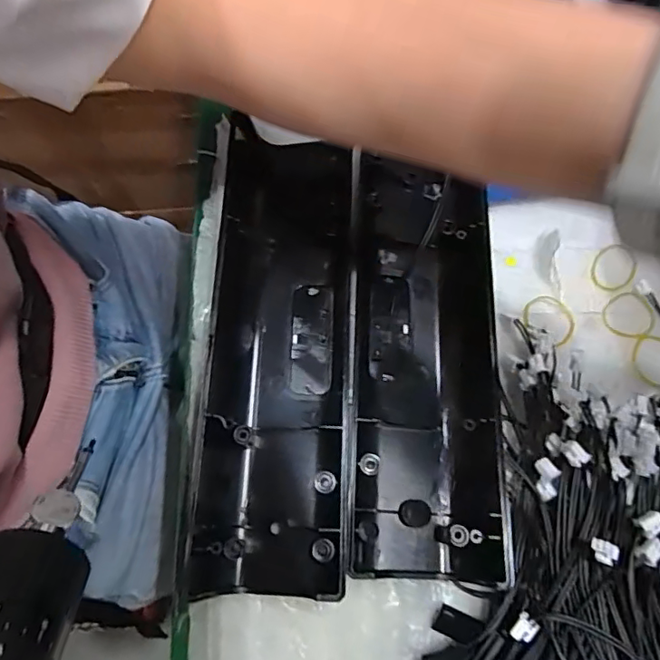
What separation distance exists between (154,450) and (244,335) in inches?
8.87

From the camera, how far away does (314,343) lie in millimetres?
285

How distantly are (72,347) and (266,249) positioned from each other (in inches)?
7.10

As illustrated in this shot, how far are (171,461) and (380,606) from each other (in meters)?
0.28

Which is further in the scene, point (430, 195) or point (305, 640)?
point (430, 195)

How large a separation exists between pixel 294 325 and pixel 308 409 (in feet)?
0.16

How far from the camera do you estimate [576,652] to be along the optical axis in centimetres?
21.3

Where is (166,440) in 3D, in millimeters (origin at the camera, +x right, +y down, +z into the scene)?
(-146, 98, 475)

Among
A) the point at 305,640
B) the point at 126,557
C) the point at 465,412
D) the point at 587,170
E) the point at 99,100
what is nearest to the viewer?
the point at 587,170

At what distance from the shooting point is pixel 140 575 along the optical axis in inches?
17.60

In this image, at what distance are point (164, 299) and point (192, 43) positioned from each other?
1.018 ft

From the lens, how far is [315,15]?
0.570 feet

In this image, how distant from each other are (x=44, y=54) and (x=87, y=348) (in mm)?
227

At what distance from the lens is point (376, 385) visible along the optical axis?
10.82 inches

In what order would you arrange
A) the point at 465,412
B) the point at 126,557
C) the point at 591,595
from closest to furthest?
the point at 591,595 < the point at 465,412 < the point at 126,557

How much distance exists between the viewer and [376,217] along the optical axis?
1.005 feet

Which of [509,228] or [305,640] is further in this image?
[509,228]

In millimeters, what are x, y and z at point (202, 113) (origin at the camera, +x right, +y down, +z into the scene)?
(-158, -268, 656)

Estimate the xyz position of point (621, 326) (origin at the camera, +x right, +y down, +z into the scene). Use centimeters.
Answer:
(16.7, -0.2, 30.3)

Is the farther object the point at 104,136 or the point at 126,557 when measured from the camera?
the point at 104,136

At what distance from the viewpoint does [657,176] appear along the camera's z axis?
0.10 m

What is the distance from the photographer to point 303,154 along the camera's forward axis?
0.31 m

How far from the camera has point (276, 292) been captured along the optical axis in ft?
0.95
